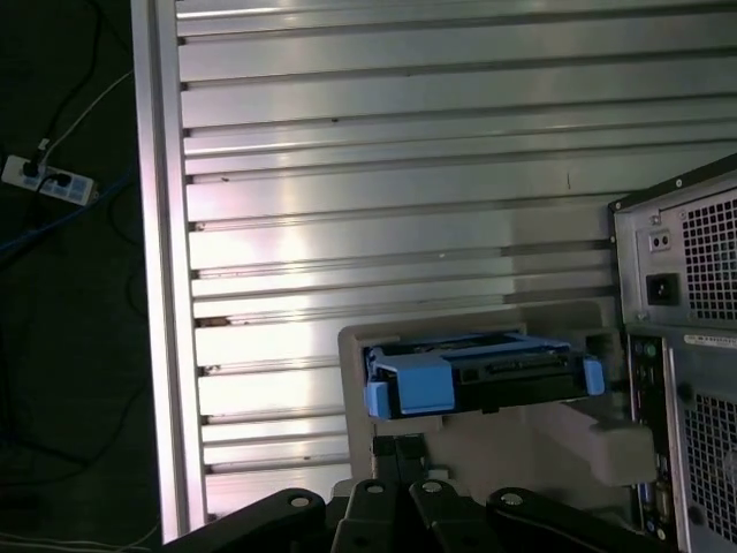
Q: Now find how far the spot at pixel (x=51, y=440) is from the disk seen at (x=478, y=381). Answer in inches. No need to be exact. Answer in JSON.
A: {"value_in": 53}
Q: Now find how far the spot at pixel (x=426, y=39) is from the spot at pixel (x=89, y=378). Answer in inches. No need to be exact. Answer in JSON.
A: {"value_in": 47}
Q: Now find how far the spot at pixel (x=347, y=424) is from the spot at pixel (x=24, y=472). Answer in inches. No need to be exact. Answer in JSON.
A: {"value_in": 49}
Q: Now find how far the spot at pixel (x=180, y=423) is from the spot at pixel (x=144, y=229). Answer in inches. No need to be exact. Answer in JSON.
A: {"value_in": 6}
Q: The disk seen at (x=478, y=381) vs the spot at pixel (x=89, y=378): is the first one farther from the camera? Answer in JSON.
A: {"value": false}
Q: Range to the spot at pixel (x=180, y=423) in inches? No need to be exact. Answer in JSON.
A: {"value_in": 15}
